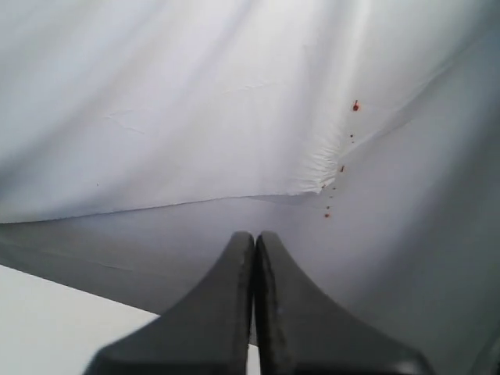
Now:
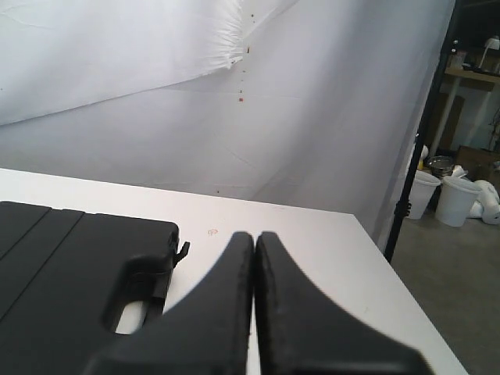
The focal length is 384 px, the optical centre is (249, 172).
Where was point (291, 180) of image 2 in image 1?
[374, 307]
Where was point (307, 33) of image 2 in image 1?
[412, 160]
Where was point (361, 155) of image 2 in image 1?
[462, 296]
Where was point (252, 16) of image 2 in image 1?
[351, 136]
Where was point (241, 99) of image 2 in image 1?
[327, 215]
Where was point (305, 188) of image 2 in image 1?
[388, 319]
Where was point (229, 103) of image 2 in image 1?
[314, 218]
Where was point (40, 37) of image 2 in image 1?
[138, 140]
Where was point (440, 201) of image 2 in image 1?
out of view
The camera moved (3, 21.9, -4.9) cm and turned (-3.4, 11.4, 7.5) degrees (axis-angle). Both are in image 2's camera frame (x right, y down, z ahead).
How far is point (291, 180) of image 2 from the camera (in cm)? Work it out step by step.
Match in image 1: (374, 307)
Lens distortion: small
Corrected for the turn = (374, 307) rotated by (3.4, -11.4, -7.5) degrees = (306, 265)
Disparity in y = 265 - 180 = 85 px
Pixels from centre = 265 - 172 = 93 px
Depth = (focal length * move down - pixels from centre * move ahead) / disparity = (384 * 21.9 - 93 * (-4.9)) / 85 = (8409.6 - (-455.7)) / 85 = 8865.3 / 85 = 104.3 cm
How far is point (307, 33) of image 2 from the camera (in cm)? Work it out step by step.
Match in image 1: (412, 160)
Lens distortion: small
Corrected for the turn = (412, 160) rotated by (3.4, -11.4, -7.5) degrees = (324, 123)
Disparity in y = 123 - 33 = 90 px
Pixels from centre = 123 - 172 = -49 px
Depth = (focal length * move down - pixels from centre * move ahead) / disparity = (384 * 21.9 - (-49) * (-4.9)) / 90 = (8409.6 - 240.1) / 90 = 8169.5 / 90 = 90.8 cm
